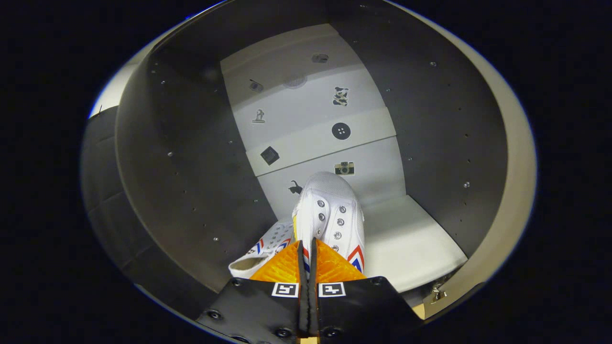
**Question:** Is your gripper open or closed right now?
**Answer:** Nearly closed

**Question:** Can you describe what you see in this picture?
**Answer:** A wide-angle view shows my orange-tipped gripper at a pair of white sneakers with red and blue stripes, with dark panels on either side and a pale surface with small dark pictures beyond.

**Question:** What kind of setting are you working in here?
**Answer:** It is a space with dark side panels and pale, light-coloured surfaces, some of them decorated with small dark pictures.

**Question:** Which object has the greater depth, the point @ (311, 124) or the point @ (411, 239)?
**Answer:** point @ (311, 124)

